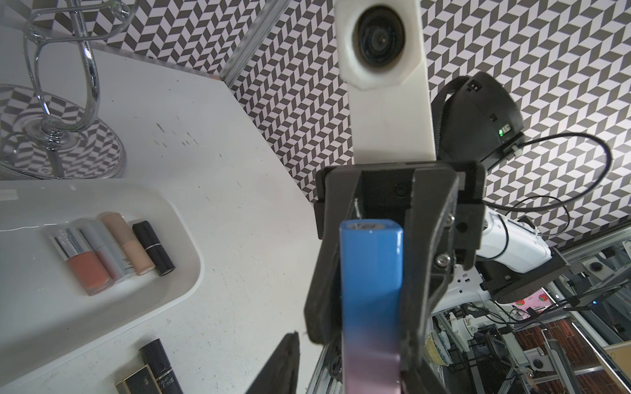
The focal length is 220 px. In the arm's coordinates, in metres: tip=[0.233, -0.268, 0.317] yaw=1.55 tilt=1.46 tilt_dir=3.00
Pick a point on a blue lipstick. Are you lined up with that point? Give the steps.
Blue lipstick: pixel (370, 273)
Spot straight below the gripper: (335, 336)
Error right in the picture ≈ -0.014 m (as if seen from straight overhead; perspective puts the point's pixel right of the landing spot)
Error up in the picture ≈ 0.006 m
Picture right, in the arm's axes = (cos(yaw), sin(yaw)) = (cos(1.55), sin(1.55)) = (0.021, 1.000)
Picture up, in the arm's axes = (-sin(yaw), cos(yaw)) = (-1.000, 0.021)
Move = error right * picture right + error up * picture up = -0.014 * (0.021, 1.000) + 0.006 * (-1.000, 0.021) = (-0.006, -0.014) m
Target = tip + move = (0.233, -0.268) + (-0.006, -0.014) = (0.227, -0.282) m
Length of the move = sqrt((-0.006)^2 + (-0.014)^2) = 0.015 m
Lined up (within 0.02 m)? 0.015 < 0.02, so yes
